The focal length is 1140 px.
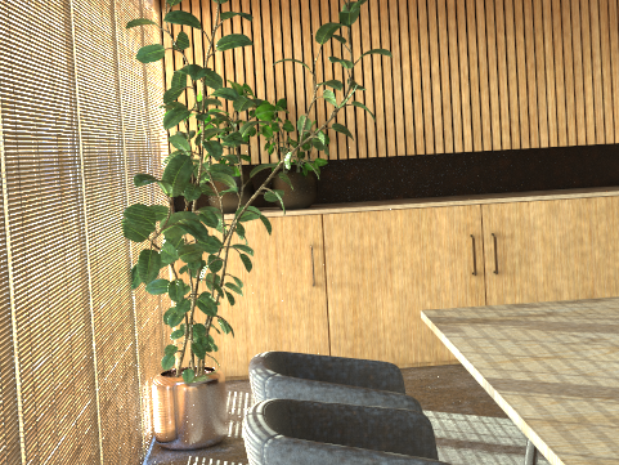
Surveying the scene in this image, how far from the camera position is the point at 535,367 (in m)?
4.03

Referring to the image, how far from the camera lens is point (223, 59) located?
9.44 meters

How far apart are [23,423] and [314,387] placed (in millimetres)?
1064

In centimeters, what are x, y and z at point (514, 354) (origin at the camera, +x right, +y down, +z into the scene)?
(77, 46, 429)

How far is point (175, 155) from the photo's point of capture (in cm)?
643

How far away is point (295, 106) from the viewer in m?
9.49

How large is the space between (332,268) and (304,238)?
12.4 inches

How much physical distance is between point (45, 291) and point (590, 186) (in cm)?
648

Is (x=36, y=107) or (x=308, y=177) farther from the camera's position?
(x=308, y=177)

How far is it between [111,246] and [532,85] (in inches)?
187

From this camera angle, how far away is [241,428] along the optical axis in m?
7.32

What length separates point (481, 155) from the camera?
9570 mm

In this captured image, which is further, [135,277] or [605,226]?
[605,226]

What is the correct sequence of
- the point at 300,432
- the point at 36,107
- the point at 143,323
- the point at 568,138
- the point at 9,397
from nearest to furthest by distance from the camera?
the point at 9,397 → the point at 300,432 → the point at 36,107 → the point at 143,323 → the point at 568,138

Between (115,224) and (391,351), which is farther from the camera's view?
(391,351)

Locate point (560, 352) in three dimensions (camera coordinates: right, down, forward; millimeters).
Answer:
(946, 451, 4275)

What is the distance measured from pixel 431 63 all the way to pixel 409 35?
0.98ft

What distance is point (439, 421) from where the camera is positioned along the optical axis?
7.13 metres

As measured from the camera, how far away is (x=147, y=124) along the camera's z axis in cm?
774

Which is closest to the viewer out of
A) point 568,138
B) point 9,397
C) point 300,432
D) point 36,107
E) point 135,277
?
point 9,397

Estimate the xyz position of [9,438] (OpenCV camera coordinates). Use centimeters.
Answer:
(-88, 60, 344)

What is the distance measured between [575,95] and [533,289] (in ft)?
5.66

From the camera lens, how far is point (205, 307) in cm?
667
